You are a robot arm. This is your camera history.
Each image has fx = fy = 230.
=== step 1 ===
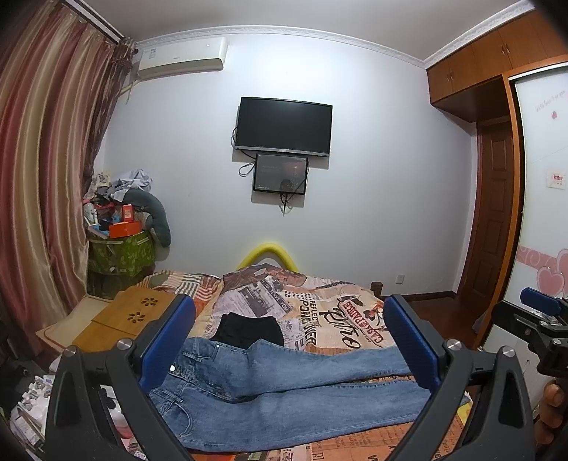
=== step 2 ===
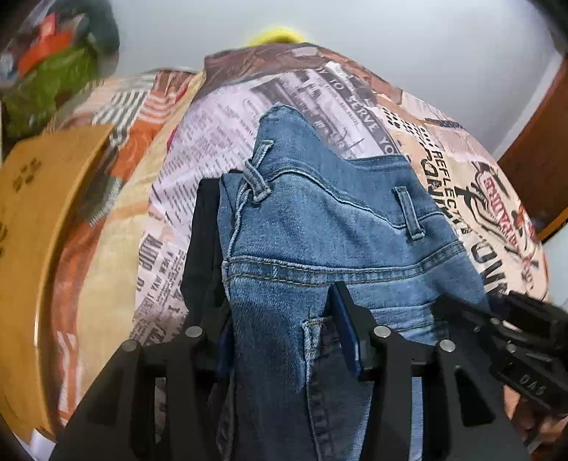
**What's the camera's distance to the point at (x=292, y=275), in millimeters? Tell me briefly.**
101 millimeters.

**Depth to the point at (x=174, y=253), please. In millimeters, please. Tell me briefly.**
Roughly 164 millimeters.

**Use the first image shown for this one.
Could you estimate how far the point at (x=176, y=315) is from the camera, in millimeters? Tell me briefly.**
Approximately 93 millimeters.

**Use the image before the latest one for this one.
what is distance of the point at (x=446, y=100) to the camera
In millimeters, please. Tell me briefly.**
Around 1435 millimeters.

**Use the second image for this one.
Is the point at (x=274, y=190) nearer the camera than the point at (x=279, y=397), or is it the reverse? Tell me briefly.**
It's the point at (x=279, y=397).

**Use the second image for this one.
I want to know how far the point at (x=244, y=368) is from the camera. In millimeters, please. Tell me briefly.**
Estimated at 83 millimeters.

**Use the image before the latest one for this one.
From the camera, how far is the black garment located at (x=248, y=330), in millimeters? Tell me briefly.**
Somewhere near 718 millimeters.

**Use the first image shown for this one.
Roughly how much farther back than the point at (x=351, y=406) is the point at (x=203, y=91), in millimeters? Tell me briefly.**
Around 1205 millimeters deeper.

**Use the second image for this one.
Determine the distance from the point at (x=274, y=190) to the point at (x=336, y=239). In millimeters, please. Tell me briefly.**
Roughly 42 millimeters in a straight line.

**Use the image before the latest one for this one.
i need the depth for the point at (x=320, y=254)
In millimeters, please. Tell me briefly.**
Close to 1868 millimeters.

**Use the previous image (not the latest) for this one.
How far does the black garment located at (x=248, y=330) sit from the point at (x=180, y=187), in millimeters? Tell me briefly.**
My estimate is 1402 millimeters.

